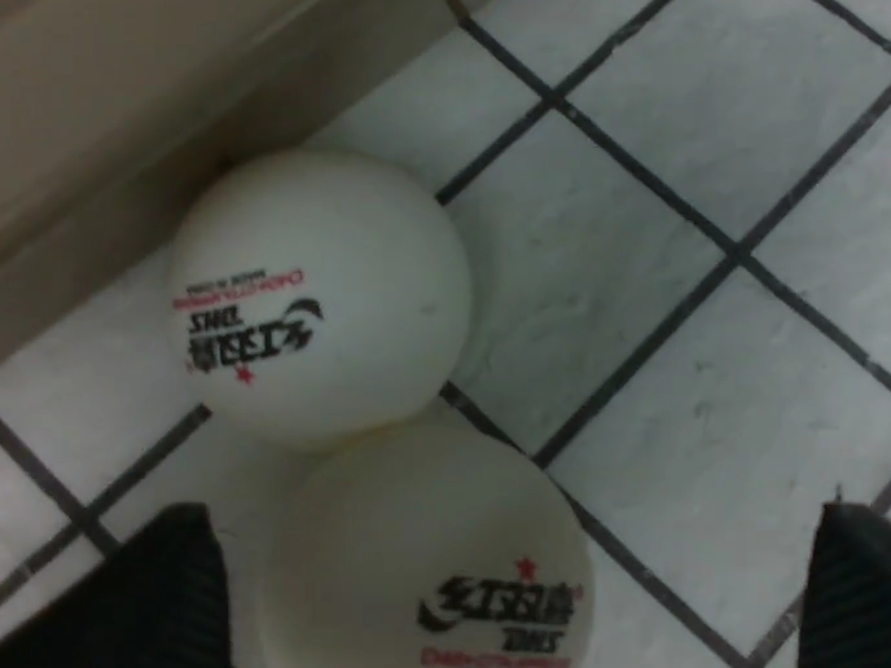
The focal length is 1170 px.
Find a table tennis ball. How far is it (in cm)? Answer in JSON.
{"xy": [426, 581], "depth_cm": 12.1}
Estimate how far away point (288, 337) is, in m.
0.135
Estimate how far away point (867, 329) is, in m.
0.178
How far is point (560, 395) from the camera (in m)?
0.170
